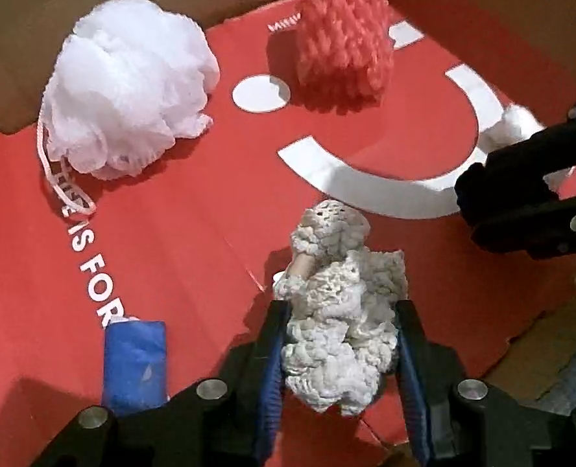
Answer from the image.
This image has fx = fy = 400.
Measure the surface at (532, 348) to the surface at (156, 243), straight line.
0.160 m.
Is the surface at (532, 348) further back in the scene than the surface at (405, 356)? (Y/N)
Y.
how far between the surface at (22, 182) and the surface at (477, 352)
0.243 m.
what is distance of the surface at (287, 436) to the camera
0.133 m.
